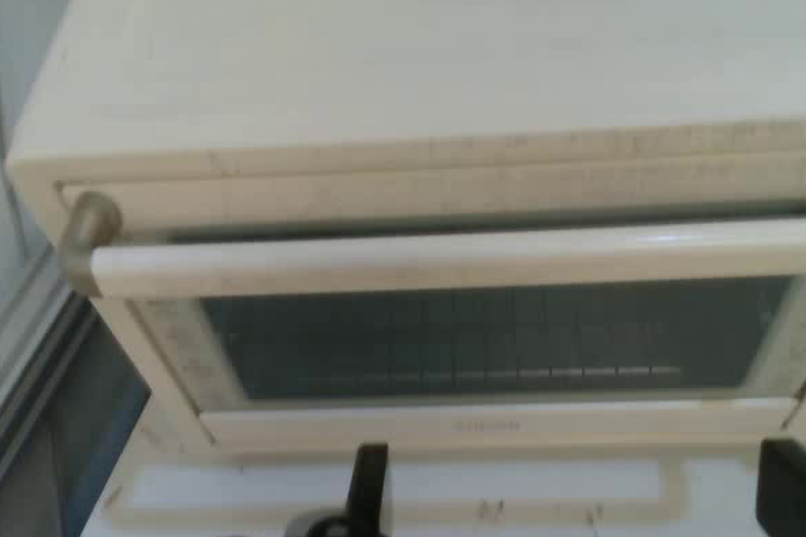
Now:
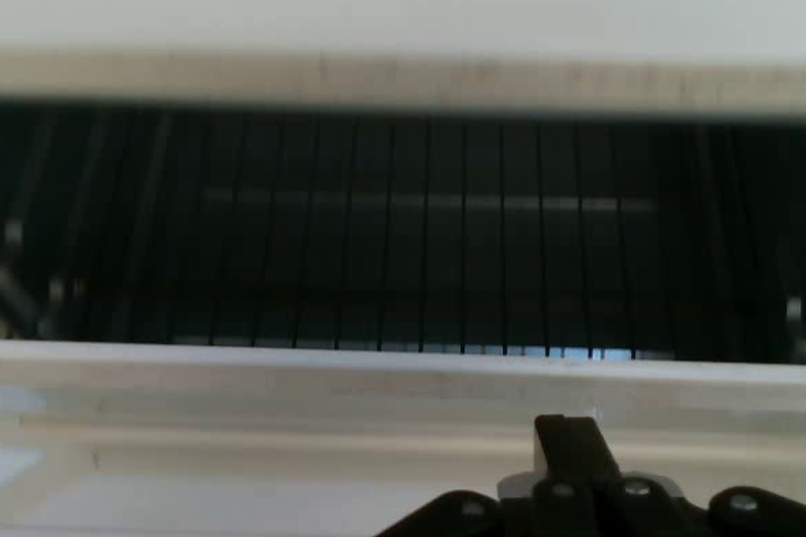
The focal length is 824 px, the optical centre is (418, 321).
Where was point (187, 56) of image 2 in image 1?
[354, 151]
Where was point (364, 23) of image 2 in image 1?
[451, 125]
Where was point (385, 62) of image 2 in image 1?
[464, 145]
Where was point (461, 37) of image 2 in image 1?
[506, 128]
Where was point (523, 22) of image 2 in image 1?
[541, 118]
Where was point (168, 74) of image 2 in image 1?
[342, 162]
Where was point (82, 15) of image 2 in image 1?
[294, 133]
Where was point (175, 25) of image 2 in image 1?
[346, 134]
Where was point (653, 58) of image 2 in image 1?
[615, 131]
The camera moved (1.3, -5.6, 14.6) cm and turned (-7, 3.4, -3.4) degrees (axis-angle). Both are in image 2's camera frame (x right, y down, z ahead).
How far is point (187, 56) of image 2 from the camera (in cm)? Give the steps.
Match in image 1: (354, 151)
Lens distortion: small
With the camera's turn undone = (354, 151) rotated by (7, -3.4, 3.4) degrees = (315, 36)
Disparity in x = 315 - 187 = 128 px
Pixels from centre = 315 - 418 = -103 px
Depth = (focal length × move right - pixels from centre × move ahead) / disparity = (824 × 1.3 - (-103) × 14.6) / 128 = (1071.2 - (-1503.8)) / 128 = 2575 / 128 = 20.1 cm
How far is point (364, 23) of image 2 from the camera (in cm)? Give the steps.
Match in image 1: (451, 125)
Lens distortion: small
With the camera's turn undone = (451, 125) rotated by (7, -3.4, 3.4) degrees = (417, 16)
Disparity in x = 417 - 364 = 53 px
Pixels from centre = 417 - 418 = -1 px
Depth = (focal length × move right - pixels from centre × move ahead) / disparity = (824 × 1.3 - (-1) × 14.6) / 53 = (1071.2 - (-14.6)) / 53 = 1085.8 / 53 = 20.5 cm
